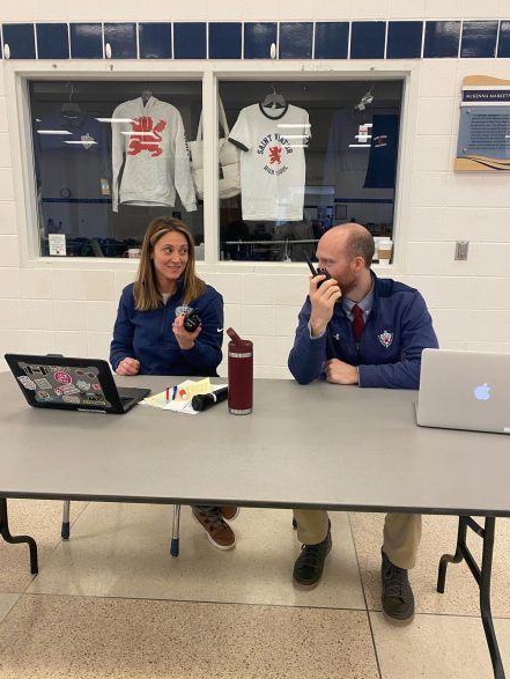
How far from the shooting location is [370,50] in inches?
110

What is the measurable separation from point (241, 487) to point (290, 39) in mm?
2631

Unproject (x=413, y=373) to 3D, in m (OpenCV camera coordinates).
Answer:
(0.53, 0.11, 1.69)

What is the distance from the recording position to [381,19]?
2.75 meters

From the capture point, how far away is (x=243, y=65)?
2.87m

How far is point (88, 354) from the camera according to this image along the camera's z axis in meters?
3.24

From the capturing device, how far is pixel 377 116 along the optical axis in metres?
3.07

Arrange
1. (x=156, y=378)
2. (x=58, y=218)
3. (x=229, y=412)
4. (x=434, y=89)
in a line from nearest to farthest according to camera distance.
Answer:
(x=229, y=412), (x=156, y=378), (x=434, y=89), (x=58, y=218)

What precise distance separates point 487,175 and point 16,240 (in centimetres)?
278

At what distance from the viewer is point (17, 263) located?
10.3 feet

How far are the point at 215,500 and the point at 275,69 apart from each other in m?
2.61

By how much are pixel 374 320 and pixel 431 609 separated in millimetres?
975

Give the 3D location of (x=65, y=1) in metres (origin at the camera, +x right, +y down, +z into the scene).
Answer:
(-1.05, -1.88, 2.85)

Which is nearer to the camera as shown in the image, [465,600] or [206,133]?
[465,600]

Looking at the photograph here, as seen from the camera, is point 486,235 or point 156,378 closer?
point 156,378

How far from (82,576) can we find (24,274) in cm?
199

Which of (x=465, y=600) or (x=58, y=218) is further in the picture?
(x=58, y=218)

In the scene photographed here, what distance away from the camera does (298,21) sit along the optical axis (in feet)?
9.09

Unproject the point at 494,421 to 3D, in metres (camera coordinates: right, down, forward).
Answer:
(0.61, 0.21, 1.29)

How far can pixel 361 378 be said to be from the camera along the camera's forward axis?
5.57ft

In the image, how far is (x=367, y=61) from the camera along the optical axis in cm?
282

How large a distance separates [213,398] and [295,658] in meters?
0.80

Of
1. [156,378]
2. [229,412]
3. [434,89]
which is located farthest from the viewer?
[434,89]
